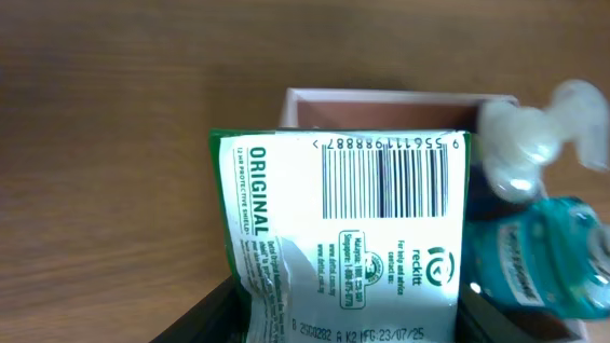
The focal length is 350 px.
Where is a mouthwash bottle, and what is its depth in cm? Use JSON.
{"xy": [550, 260], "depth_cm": 21.9}
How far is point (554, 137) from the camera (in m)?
0.227
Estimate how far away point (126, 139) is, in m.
0.289
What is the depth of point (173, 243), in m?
0.273
